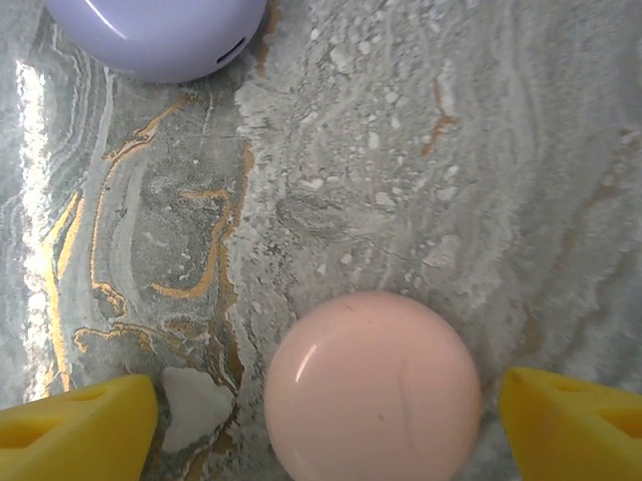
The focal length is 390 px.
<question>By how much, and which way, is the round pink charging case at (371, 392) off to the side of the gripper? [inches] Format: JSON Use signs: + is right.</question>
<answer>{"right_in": 0.3}</answer>
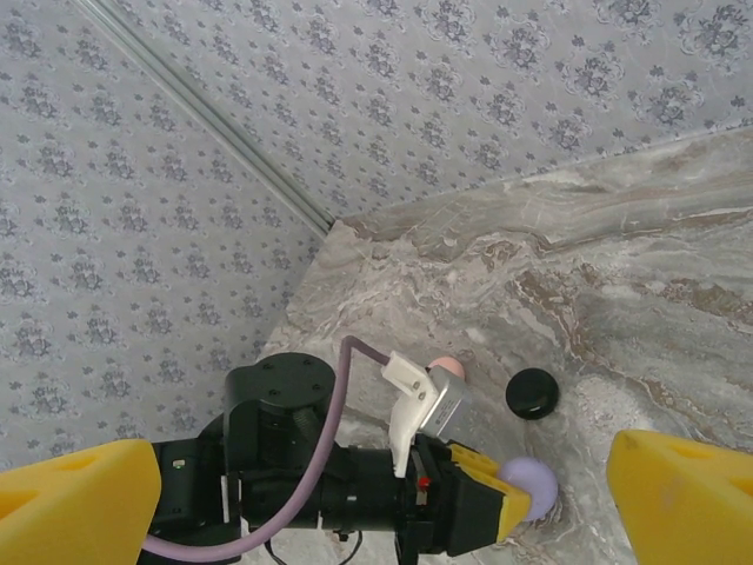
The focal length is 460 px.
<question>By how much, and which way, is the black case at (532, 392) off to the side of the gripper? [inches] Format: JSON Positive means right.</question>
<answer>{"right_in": 5.4}</answer>
